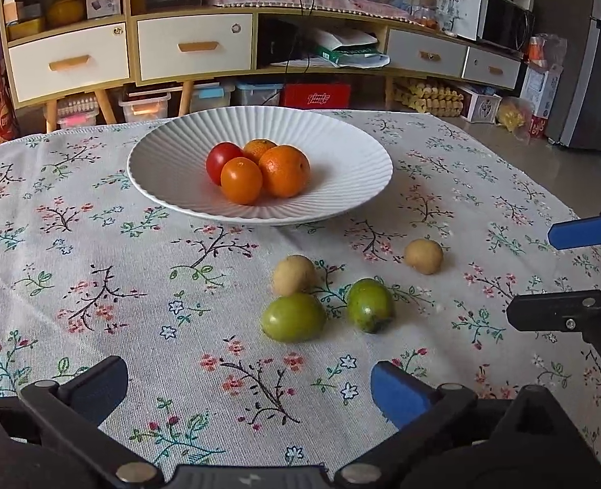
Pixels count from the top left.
Do you think point (x=52, y=358) or point (x=40, y=152) is closer to the camera?
Answer: point (x=52, y=358)
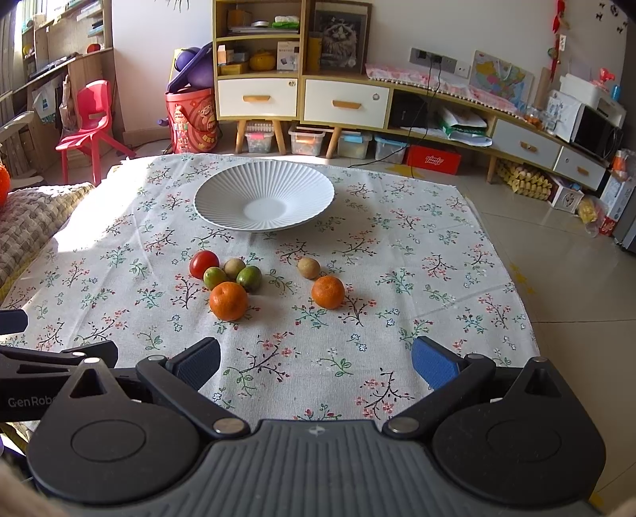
Do you think point (x=500, y=299) or point (x=557, y=232) is closer to the camera?
Answer: point (x=500, y=299)
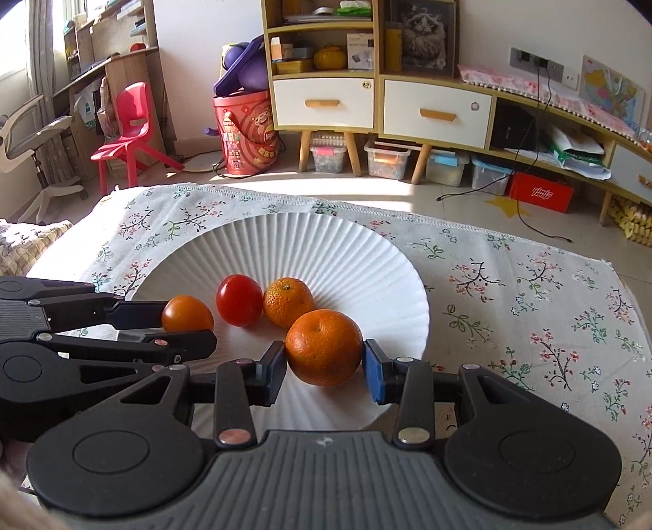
Do you think point (x=88, y=272) or point (x=92, y=103) is closer to the camera?
Answer: point (x=88, y=272)
